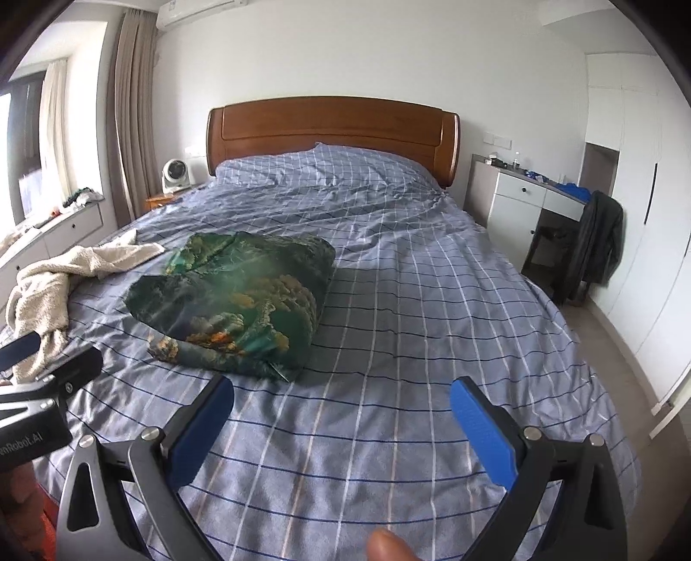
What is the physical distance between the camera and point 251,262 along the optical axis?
0.40m

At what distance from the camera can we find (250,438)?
0.888ft

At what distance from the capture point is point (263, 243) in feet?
1.48

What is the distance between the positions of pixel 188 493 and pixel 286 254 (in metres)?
0.39

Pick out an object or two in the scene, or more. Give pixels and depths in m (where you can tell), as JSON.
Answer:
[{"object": "white desk", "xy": [531, 199], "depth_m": 1.295}, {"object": "dark jacket", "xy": [598, 242]}, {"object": "green garment", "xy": [242, 302], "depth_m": 0.326}]

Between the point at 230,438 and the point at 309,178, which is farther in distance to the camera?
the point at 309,178

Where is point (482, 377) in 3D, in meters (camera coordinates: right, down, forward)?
(0.227, 0.125, 0.365)

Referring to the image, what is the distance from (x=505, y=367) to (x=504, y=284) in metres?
0.28

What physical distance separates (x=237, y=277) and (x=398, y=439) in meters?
0.30

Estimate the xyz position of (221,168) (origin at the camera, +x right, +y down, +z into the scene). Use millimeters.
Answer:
(-769, -851, 1467)

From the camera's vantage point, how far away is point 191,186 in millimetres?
1787

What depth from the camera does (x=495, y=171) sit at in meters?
1.32

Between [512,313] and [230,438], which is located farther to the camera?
[512,313]

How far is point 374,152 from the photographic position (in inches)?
56.04

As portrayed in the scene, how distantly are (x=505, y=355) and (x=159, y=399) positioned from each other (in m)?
0.56

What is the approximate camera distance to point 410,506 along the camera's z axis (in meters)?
0.21

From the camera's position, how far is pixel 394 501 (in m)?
0.22
